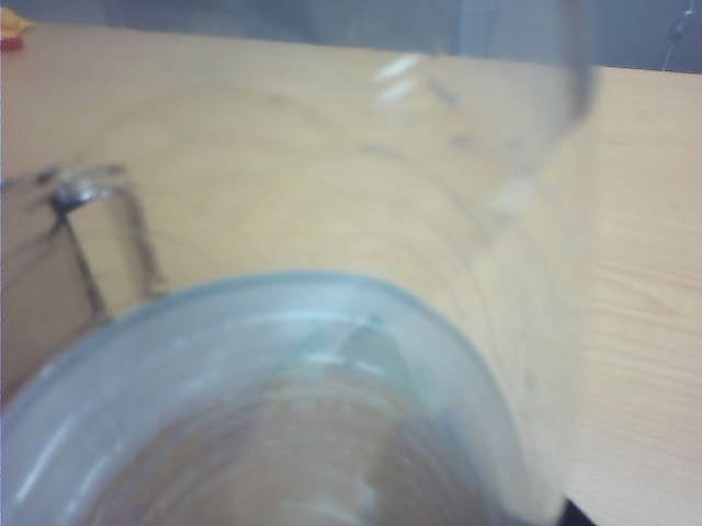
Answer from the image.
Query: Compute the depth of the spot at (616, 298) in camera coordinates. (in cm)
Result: 26 cm.
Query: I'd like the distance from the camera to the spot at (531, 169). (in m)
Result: 0.38 m.
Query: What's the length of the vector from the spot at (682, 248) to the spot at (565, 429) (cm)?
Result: 15 cm.
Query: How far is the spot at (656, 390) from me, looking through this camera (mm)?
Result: 211 mm.
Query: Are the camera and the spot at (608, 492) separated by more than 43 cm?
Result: No.
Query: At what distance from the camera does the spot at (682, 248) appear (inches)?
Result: 11 in.
